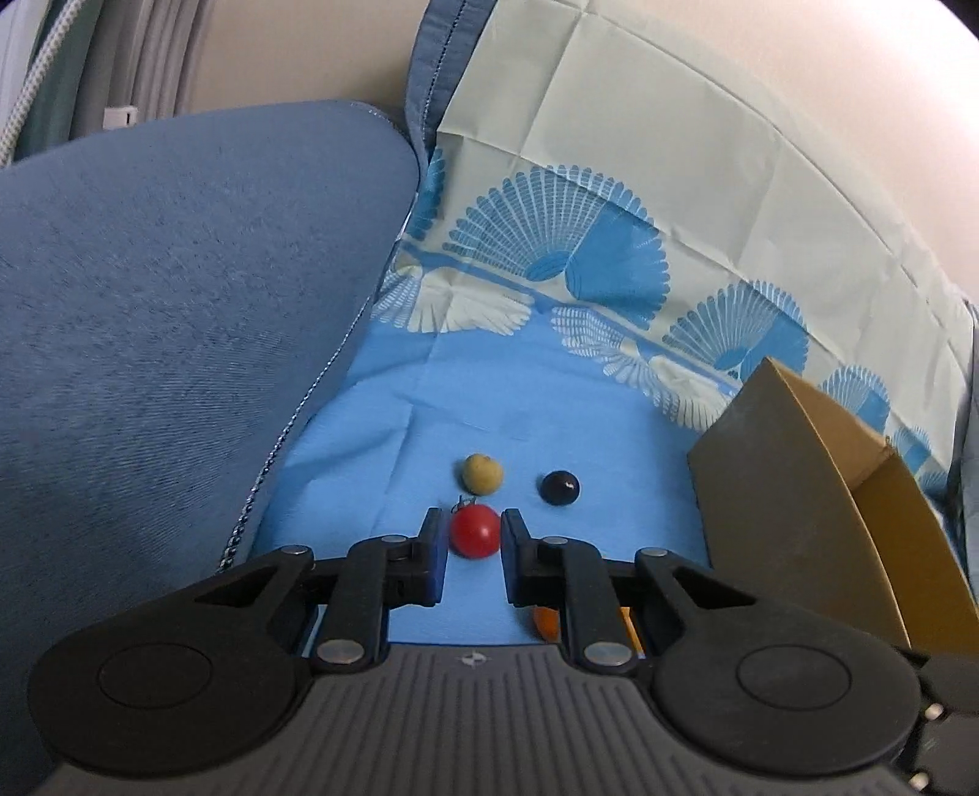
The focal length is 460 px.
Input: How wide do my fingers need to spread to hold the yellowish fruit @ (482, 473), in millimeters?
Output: Approximately 28 millimeters
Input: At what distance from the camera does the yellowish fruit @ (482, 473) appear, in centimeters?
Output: Approximately 28.8 centimeters
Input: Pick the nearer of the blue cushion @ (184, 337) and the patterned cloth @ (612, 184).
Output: The blue cushion
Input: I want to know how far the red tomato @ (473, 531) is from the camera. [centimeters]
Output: Approximately 24.8 centimeters
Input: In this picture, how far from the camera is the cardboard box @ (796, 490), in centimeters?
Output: Approximately 26.9 centimeters
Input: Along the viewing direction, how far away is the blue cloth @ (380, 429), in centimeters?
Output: Approximately 30.9 centimeters
